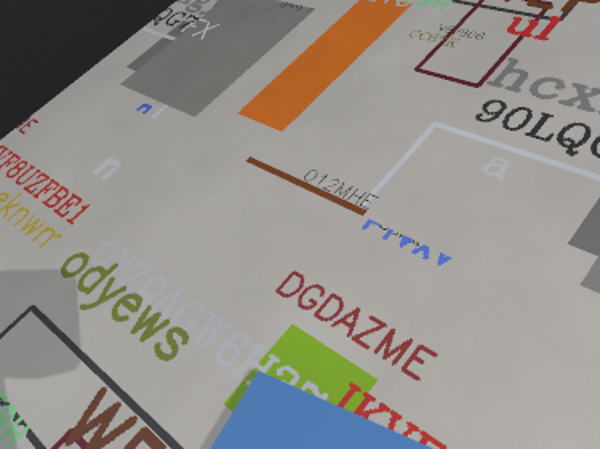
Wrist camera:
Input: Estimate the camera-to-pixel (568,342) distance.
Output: 20.0 cm
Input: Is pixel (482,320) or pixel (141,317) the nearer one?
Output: pixel (482,320)
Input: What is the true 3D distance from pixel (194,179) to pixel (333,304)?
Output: 11.9 cm
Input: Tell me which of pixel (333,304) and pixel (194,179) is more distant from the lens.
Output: pixel (194,179)
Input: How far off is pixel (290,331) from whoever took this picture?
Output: 23.9 cm
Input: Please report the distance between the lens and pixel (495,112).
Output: 28.3 cm
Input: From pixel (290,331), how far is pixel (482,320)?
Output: 7.6 cm
